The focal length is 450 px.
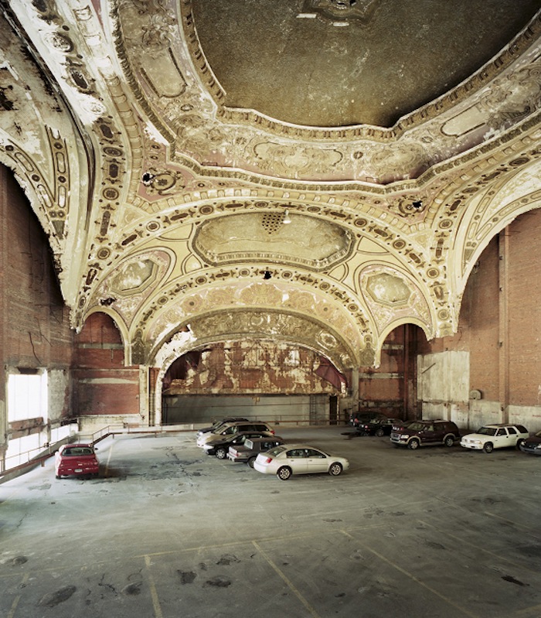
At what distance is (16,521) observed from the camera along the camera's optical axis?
975 centimetres

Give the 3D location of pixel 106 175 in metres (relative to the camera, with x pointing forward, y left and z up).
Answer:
(14.40, 5.22, 4.22)

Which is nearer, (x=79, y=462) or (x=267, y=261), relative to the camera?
(x=79, y=462)

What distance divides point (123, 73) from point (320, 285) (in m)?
16.2

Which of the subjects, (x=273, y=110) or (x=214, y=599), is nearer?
(x=214, y=599)

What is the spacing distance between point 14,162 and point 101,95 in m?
4.85

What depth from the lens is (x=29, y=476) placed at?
45.8ft

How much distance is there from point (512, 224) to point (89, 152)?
60.3 feet

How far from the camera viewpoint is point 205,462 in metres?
16.2

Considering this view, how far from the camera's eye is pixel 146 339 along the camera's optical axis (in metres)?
24.3

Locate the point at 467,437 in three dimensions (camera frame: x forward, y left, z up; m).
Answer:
(19.20, -8.36, -5.43)

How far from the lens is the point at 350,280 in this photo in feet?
77.3

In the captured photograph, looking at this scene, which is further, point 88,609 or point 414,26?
point 414,26

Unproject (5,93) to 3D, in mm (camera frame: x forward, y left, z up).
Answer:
(11500, 6715, 5450)

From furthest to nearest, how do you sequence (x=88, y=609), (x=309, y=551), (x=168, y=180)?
(x=168, y=180) > (x=309, y=551) > (x=88, y=609)

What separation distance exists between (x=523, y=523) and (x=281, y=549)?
5.56 metres

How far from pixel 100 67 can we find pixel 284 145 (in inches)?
238

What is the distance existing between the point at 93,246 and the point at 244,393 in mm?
14279

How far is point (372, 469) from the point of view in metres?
15.3

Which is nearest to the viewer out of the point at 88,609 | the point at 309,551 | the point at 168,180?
the point at 88,609

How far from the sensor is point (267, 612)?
6270mm

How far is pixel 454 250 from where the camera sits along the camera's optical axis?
19.5m

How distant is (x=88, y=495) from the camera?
11.8 metres
